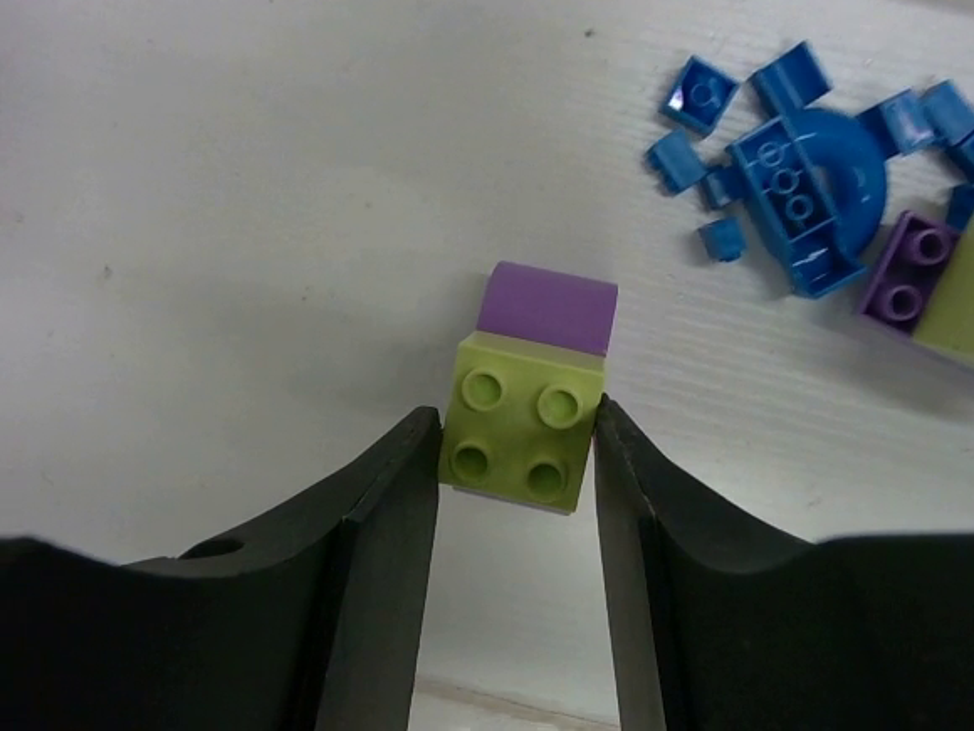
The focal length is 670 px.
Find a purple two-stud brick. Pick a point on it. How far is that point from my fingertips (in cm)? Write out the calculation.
Where the fingertips would meet: pixel (517, 418), depth: about 14.9 cm
Purple two-stud brick: pixel (909, 273), depth: about 17.7 cm
Forward = object depth - fingertip depth = 17.7 - 14.9 = 2.8 cm
Right of the fingertips: about 10.4 cm
Down from the fingertips: about -3.5 cm
Distance = sqrt(forward^2 + right^2 + down^2) = sqrt(2.8^2 + 10.4^2 + (-3.5)^2) = 11.3 cm
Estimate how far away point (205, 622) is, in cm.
4.8
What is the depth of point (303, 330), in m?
0.203
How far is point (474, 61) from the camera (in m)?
0.191
